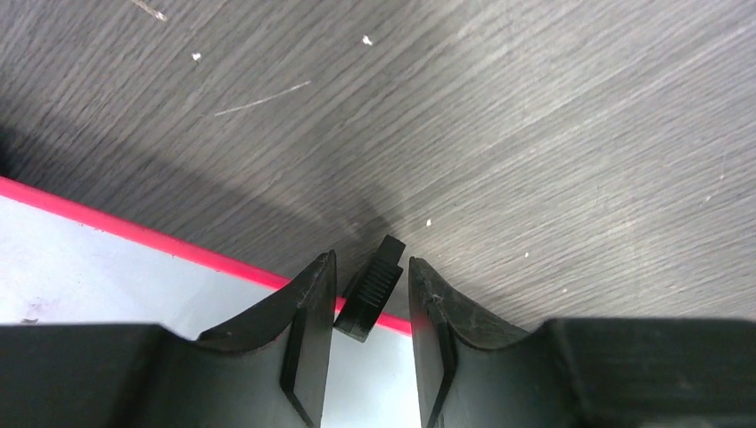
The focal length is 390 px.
[request] how long the small black ribbed clip at (x=370, y=294) in real life
(Unit: cm)
[reply] 4.2
[request] Range to the small black ribbed clip at (x=370, y=294), in cm?
[reply] 14.4
[request] What is the depth value of the board at (x=90, y=277), in cm?
[reply] 18.9
[request] Grasp planning: width of the small black ribbed clip at (x=370, y=294), in cm?
[reply] 1.5
